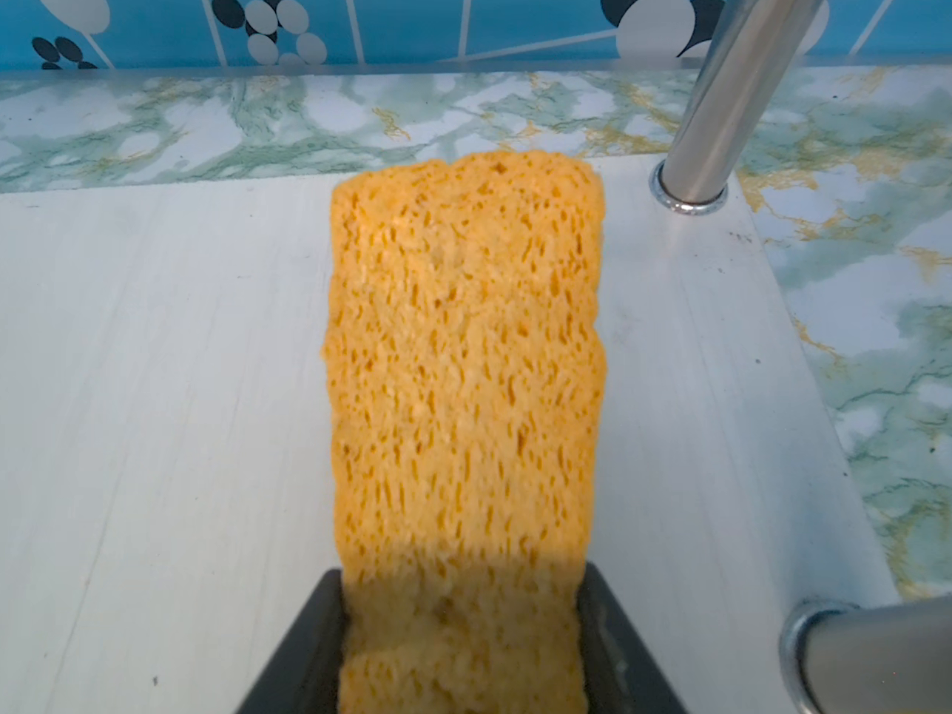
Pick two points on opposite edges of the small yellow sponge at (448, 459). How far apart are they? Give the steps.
Physical size ≈ 4.3 cm
Opposite edges: (332, 459), (593, 459)
Apparent size = 593 − 332 = 261 px
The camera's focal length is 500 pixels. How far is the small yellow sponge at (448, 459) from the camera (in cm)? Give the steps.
Depth = focal length × physical size / apparent size = 500 × 4.3 / 261 = 8.2 cm
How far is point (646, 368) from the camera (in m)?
0.172
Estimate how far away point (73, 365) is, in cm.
18.8
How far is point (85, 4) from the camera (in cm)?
39.4
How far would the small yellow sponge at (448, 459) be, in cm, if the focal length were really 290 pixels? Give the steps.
Depth = focal length × physical size / apparent size = 290 × 4.3 / 261 = 4.8 cm
